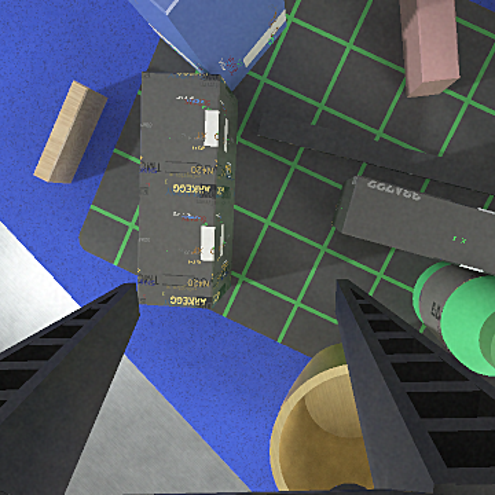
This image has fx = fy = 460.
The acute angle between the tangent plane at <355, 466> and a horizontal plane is 78 deg.
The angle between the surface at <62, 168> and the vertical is 1 deg.
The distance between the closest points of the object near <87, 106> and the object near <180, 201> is 4 centimeters.
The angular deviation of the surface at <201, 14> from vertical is 0 deg.
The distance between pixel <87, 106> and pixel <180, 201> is 10 centimeters.
